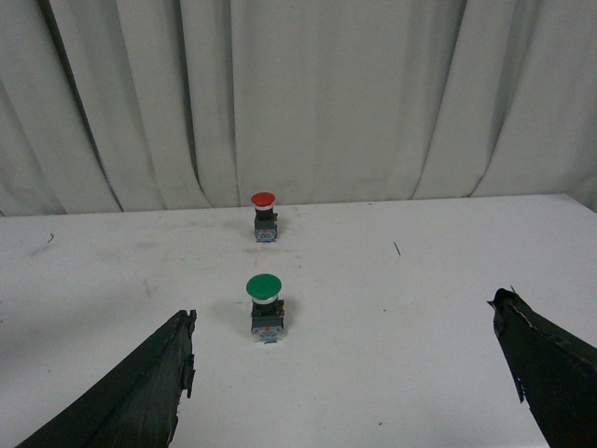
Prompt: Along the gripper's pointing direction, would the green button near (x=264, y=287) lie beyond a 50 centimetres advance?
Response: no

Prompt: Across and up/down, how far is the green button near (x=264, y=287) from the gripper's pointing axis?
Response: The alignment correction needed for the green button near (x=264, y=287) in the end effector's frame is 4.6 centimetres left and 18.2 centimetres down.

